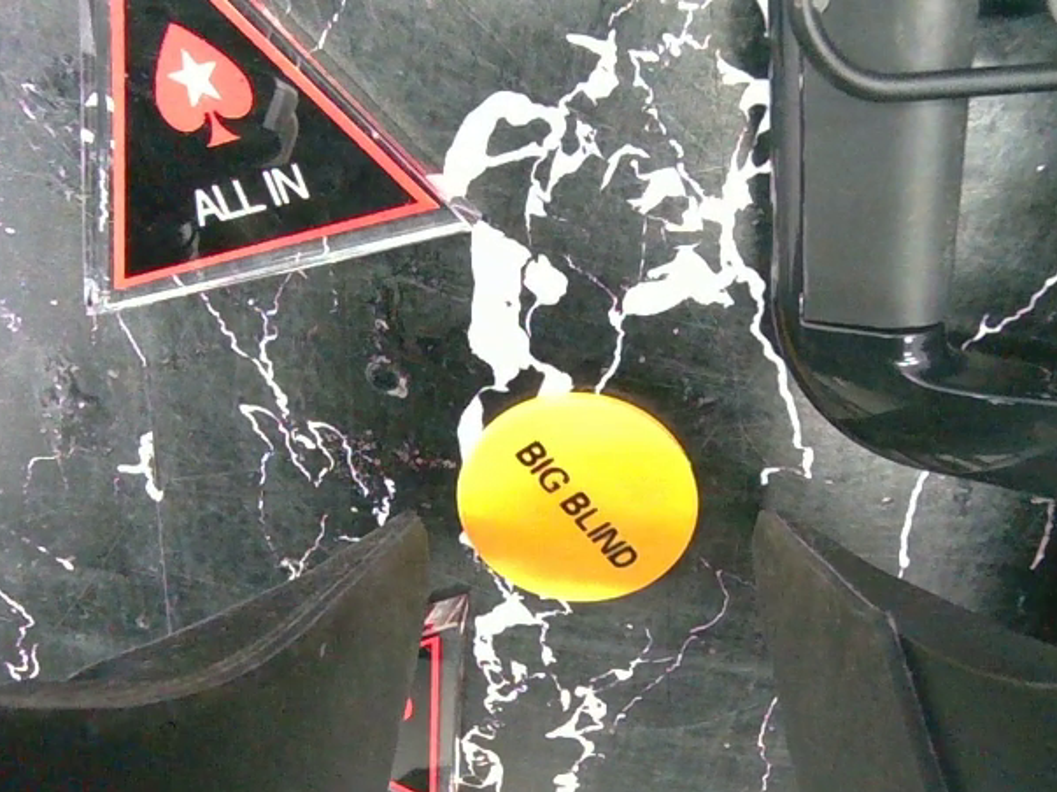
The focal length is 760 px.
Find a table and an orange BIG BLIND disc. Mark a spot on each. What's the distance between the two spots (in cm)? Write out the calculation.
Table: pixel (0, 440), depth ≈ 15.3 cm
Orange BIG BLIND disc: pixel (579, 496), depth ≈ 15.1 cm
Difference across the image ≈ 11.8 cm
Depth difference = 15.3 − 15.1 = 0.2 cm
Distance = √(difference across the image² + depth difference²) = √(11.8² + 0.2²) = 11.8 cm
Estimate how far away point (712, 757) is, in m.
0.191
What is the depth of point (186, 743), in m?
0.061
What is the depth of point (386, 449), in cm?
15.1
